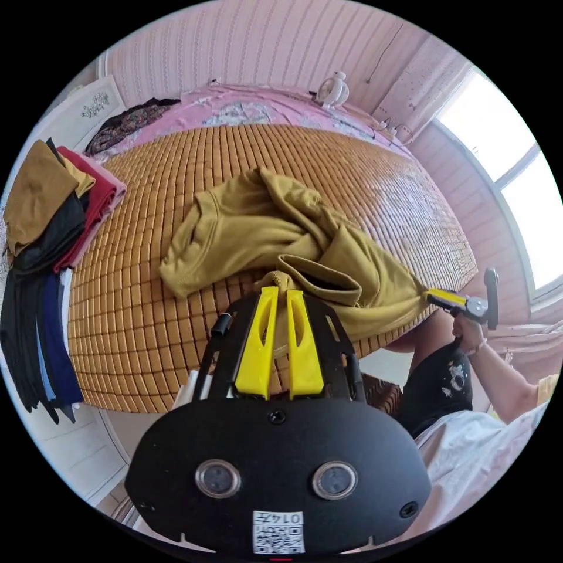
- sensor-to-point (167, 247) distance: 31.5 centimetres
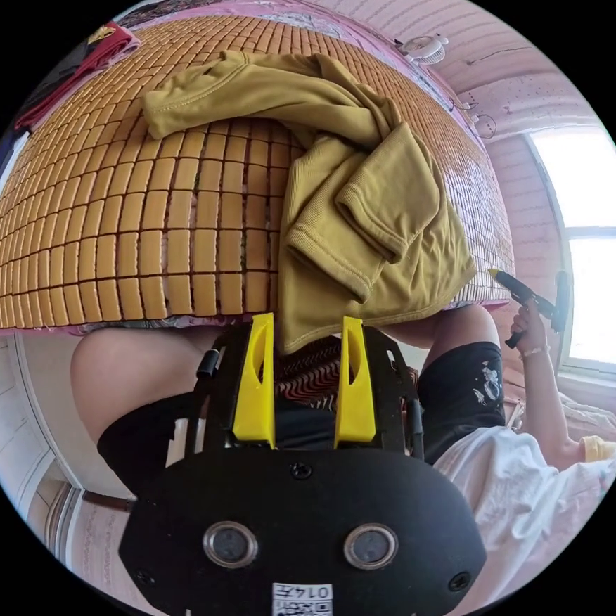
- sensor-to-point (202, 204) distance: 18.5 centimetres
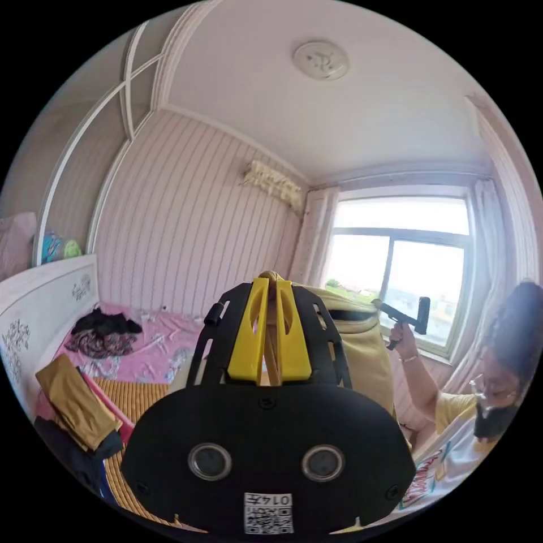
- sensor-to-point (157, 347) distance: 118.8 centimetres
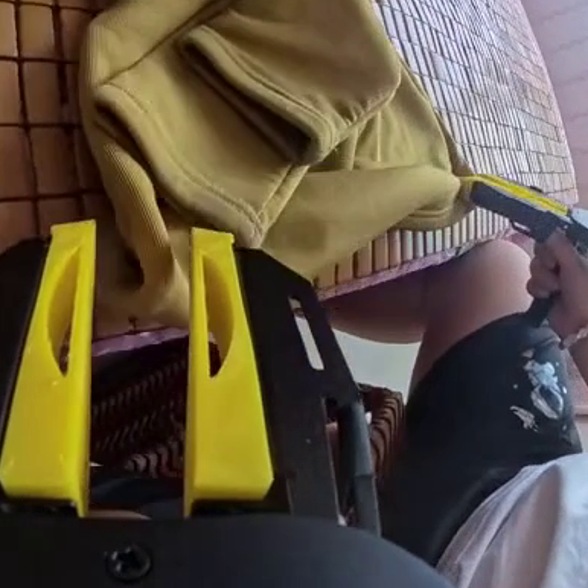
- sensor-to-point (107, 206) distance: 24.5 centimetres
